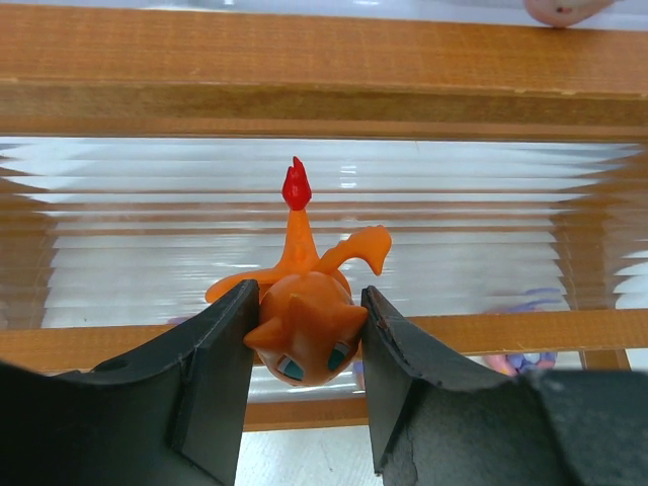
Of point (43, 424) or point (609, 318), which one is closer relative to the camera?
point (43, 424)

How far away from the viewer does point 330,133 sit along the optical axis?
0.753 ft

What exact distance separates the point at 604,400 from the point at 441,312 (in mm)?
340

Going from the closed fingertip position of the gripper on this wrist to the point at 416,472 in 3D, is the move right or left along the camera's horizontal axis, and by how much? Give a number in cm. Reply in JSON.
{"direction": "right", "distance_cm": 2.1}

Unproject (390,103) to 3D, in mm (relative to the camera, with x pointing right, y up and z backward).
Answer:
(13, 27, -75)

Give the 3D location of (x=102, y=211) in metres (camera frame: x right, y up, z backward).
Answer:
(-0.190, 0.032, -0.343)

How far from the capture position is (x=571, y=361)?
1.165 feet

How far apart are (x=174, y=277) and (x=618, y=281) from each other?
14.92 inches

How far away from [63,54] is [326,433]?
31.8cm

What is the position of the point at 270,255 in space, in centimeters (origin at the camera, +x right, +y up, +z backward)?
(-4.6, -0.7, -35.8)

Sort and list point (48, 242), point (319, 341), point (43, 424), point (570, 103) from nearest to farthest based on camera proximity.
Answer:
point (43, 424) → point (570, 103) → point (319, 341) → point (48, 242)

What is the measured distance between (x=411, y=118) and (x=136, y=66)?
0.05m

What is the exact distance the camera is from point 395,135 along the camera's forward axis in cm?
23.2

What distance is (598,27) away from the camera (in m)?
0.08

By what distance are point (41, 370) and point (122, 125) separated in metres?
0.13

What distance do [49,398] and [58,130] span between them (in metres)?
0.23

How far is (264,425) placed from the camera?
0.982 ft

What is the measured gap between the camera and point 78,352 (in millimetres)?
179

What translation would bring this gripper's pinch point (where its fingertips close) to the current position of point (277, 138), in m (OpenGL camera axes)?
(-0.021, 0.081, -0.085)

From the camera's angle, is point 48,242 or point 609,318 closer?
point 609,318

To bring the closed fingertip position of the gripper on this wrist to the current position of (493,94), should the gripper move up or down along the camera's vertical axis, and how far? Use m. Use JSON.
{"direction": "up", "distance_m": 0.046}

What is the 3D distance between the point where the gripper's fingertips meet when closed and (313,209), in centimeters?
21.9

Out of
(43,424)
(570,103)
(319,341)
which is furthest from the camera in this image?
(319,341)

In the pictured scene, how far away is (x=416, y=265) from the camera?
0.37 m

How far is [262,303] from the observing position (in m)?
0.14

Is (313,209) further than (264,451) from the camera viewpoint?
Yes

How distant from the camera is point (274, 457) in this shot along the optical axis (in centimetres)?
31.3
